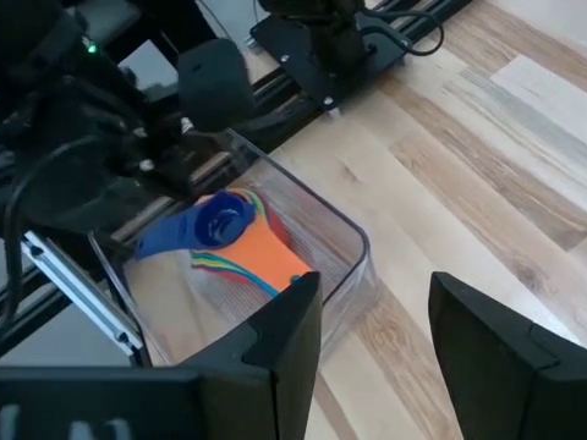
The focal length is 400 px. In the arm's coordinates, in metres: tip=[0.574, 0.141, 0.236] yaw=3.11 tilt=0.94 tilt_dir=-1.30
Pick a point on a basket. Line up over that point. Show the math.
Basket: pixel (354, 245)
Spot straight below the gripper: (470, 389)
Offset right in the image ≈ -0.087 m
Offset up in the image ≈ 0.132 m
Image right, in the arm's axes = (cos(yaw), sin(yaw)) = (cos(3.11), sin(3.11)) = (-1.000, 0.032)
Image up, in the arm's axes = (-sin(yaw), cos(yaw)) = (-0.032, -1.000)
Move = offset right × image right + offset up × image up = -0.087 × (-1.000, 0.032) + 0.132 × (-0.032, -1.000) = (0.083, -0.135) m
Goal = tip + move = (0.574, 0.141) + (0.083, -0.135) = (0.657, 0.006) m
Distance to move = √(0.083² + (-0.135)²) = 0.158 m
Already lined up (within 0.02 m)? 0.158 ≥ 0.02, so no
